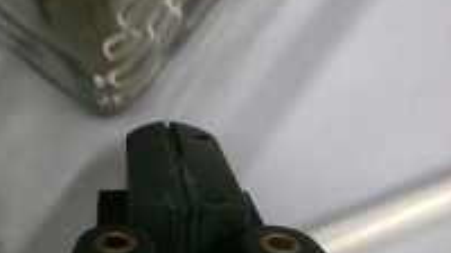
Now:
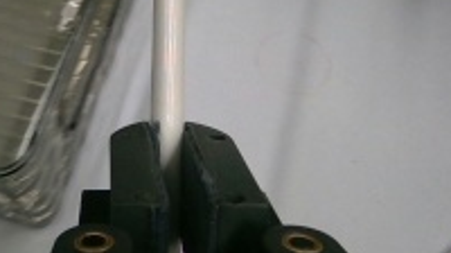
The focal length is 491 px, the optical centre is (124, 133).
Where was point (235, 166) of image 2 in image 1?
on the gripper
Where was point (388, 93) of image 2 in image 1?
out of view
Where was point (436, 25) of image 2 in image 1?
out of view
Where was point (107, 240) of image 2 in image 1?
on the gripper
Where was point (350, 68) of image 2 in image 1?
out of view
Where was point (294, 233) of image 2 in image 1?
on the gripper
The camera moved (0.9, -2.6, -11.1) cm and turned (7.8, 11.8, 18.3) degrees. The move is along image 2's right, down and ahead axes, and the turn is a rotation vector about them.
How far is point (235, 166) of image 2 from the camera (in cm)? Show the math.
In image 1: it moves with the camera, so can't triangulate
Estimated depth ≈ 8.2 cm
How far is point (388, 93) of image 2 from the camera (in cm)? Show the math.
In image 1: out of view, so can't triangulate
Estimated depth ≈ 25.3 cm
